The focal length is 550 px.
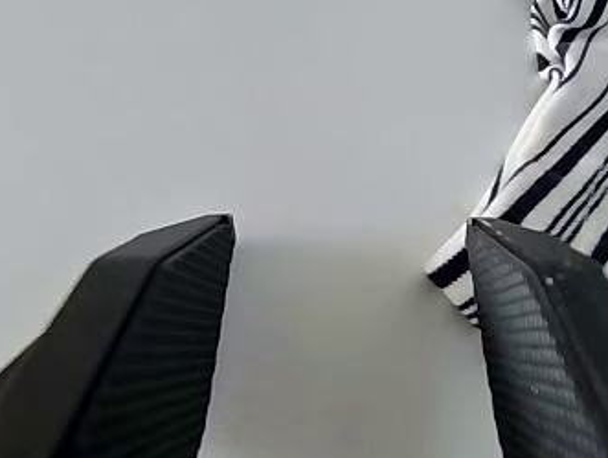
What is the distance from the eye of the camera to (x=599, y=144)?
12.7 cm

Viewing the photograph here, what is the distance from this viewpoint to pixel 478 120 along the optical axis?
0.130 m

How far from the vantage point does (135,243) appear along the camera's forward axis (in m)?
0.079

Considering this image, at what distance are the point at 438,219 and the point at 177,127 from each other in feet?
0.186

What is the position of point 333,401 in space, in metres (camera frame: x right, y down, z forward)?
(0.005, 0.030, 0.099)

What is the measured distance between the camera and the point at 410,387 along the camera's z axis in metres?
0.103

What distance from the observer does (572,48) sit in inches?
5.38

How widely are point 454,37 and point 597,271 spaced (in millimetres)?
92

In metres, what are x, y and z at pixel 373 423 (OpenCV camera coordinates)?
(0.012, 0.034, 0.099)

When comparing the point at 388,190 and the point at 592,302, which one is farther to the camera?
the point at 388,190

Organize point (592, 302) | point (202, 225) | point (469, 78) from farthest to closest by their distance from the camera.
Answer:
point (469, 78) → point (202, 225) → point (592, 302)

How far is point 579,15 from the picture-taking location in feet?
0.471

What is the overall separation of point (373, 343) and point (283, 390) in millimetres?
19

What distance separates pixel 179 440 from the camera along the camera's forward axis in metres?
0.077

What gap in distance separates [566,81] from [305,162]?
0.070m

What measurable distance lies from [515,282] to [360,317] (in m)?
0.040

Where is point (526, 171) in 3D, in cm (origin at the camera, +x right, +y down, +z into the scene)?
(5.1, -1.3, 12.1)

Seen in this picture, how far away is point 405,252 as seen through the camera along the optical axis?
0.370 feet

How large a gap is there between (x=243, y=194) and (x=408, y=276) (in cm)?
3.7

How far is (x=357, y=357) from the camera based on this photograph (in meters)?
0.103

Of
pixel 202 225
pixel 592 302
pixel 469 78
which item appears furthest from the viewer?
pixel 469 78

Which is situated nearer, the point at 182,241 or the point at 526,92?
the point at 182,241

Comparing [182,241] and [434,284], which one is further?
[434,284]
